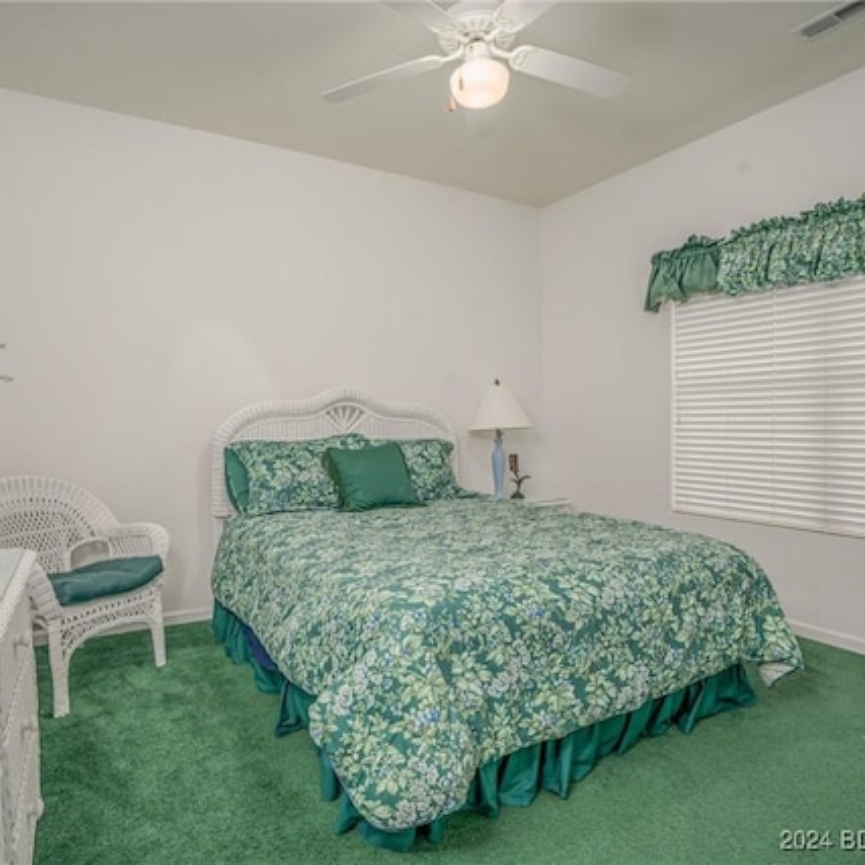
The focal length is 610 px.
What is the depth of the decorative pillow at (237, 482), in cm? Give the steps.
Edges: (235, 443), (239, 512)
Real span ≈ 39.3 cm
Apparent span = √((239 − 235)² + (512 − 443)²) = 69 px
Distance = focal length × real span ÷ apparent span = 610 × 39.3 ÷ 69 = 347.4 cm
